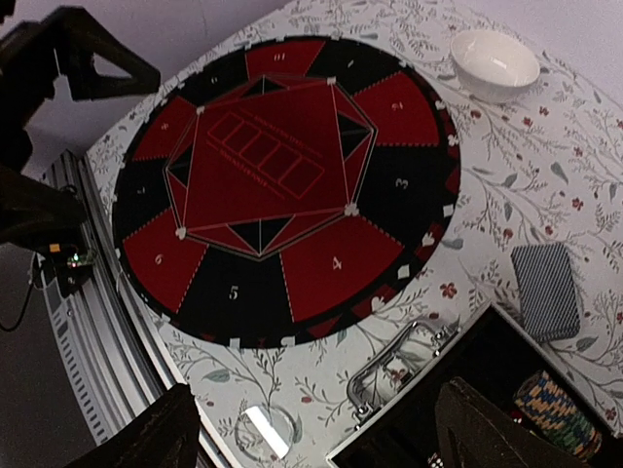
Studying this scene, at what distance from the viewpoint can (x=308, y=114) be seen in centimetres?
41.8

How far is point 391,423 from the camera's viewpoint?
0.259 m

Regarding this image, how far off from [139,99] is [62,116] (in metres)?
0.160

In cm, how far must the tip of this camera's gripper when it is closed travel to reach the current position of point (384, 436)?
21.3

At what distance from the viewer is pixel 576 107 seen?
0.350 meters

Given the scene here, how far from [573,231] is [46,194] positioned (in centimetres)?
44.6

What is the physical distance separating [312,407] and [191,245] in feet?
0.749

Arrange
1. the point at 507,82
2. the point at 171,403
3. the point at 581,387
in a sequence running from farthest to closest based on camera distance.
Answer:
the point at 507,82 > the point at 581,387 > the point at 171,403

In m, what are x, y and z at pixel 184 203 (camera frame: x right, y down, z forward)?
(-0.165, -0.037, 0.404)

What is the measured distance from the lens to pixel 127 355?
1.128 ft

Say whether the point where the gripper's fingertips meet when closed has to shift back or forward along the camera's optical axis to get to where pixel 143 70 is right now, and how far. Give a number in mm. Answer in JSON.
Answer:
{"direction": "forward", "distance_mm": 67}

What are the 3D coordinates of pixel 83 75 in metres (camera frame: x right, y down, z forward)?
(-0.147, -0.100, 0.160)

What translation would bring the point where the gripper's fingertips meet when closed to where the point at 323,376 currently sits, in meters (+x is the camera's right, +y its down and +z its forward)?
(0.009, 0.086, 0.205)

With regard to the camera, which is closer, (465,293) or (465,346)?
(465,346)

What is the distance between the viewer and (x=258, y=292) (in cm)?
34.0

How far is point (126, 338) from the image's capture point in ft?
1.152

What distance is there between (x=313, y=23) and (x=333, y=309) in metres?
0.478

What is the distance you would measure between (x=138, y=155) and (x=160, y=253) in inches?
7.22

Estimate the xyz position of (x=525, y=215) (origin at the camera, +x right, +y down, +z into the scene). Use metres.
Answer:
(0.233, -0.018, 0.315)

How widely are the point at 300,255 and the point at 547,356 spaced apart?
0.873 ft

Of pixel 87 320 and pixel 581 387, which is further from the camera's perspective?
pixel 87 320

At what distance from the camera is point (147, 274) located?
14.78 inches

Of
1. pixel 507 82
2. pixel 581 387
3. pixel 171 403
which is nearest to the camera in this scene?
pixel 171 403

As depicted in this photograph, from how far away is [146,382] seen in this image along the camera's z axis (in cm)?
32.6

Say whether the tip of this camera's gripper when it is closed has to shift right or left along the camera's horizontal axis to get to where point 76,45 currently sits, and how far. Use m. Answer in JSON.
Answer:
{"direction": "left", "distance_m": 0.143}

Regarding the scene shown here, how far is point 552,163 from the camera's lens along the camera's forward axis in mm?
329
